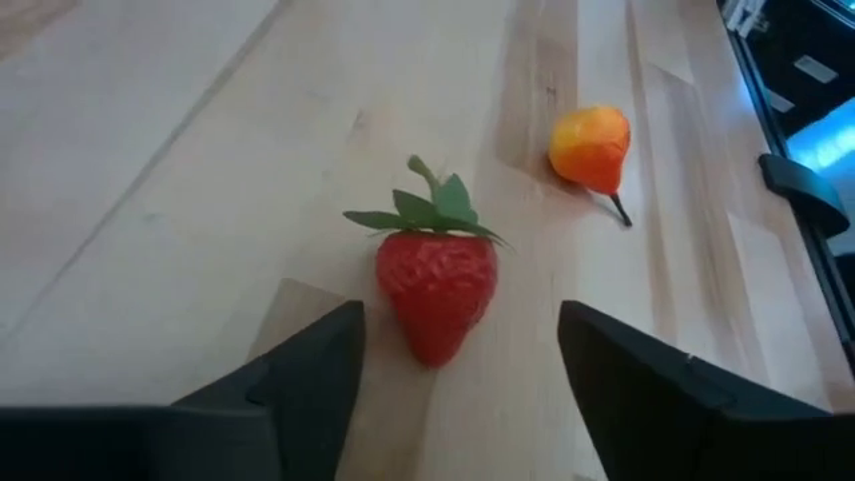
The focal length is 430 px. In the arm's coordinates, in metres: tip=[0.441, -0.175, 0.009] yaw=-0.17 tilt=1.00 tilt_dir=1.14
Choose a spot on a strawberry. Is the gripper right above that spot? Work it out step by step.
Strawberry: at (438, 294)
Where the gripper would land: (470, 320)
Error right in the picture ~ -0.012 m
Error up in the picture ~ 0.001 m
Picture right, in the arm's axes = (cos(yaw), sin(yaw)) = (cos(-0.17), sin(-0.17)) = (0.986, -0.169)
Picture up, in the arm's axes = (-sin(yaw), cos(yaw)) = (0.169, 0.986)
Move = error right * picture right + error up * picture up = -0.012 * (0.986, -0.169) + 0.001 * (0.169, 0.986) = (-0.012, 0.003) m
New position = tip + move = (0.441, -0.175) + (-0.012, 0.003) = (0.429, -0.172) m
Distance to move = sqrt((-0.012)**2 + 0.003**2) = 0.012 m
Lined up (within 0.02 m)? 0.012 < 0.02, so yes
